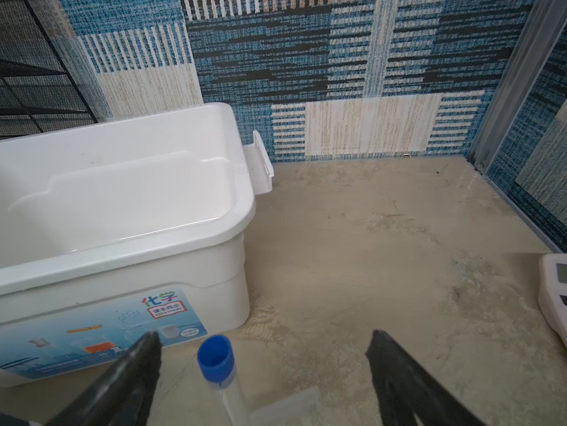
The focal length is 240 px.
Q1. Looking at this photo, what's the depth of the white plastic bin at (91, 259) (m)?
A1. 0.139 m

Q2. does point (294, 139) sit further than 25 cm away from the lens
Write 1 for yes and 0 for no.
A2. 1

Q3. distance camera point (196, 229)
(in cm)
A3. 15.2 cm

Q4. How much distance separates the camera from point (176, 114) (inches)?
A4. 12.1 in

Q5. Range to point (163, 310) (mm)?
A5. 208 mm

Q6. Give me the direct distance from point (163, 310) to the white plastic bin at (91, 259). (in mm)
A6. 87 mm

